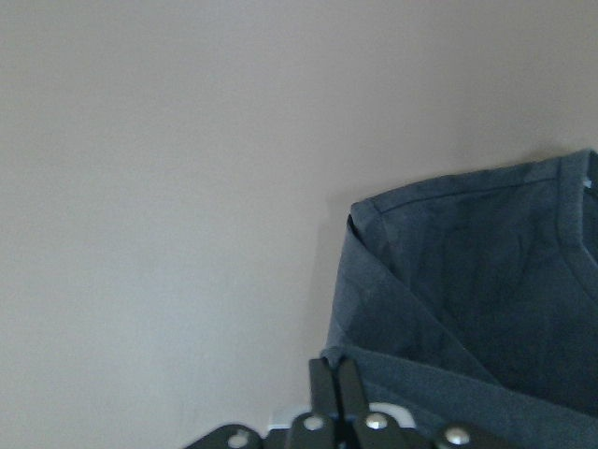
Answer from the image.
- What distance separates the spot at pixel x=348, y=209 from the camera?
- 30.9 cm.
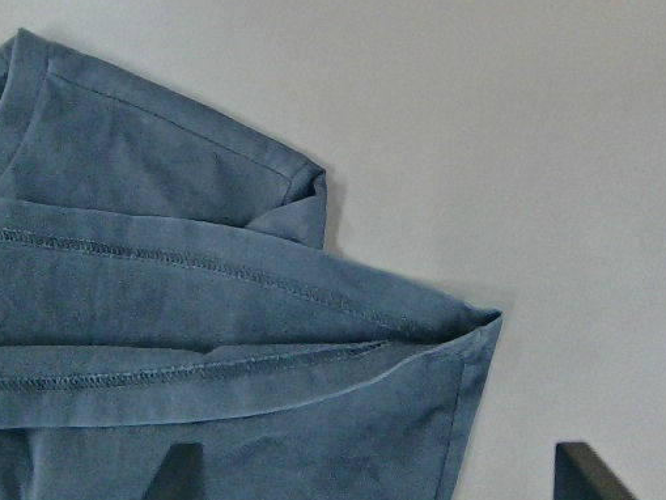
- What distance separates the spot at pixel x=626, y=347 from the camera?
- 25.3 cm.
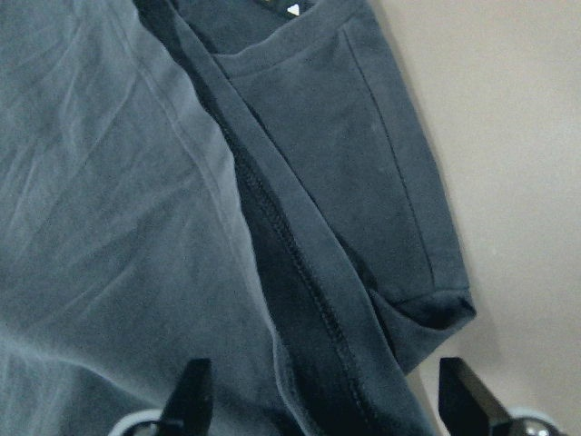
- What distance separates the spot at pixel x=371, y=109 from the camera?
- 18.0 cm.
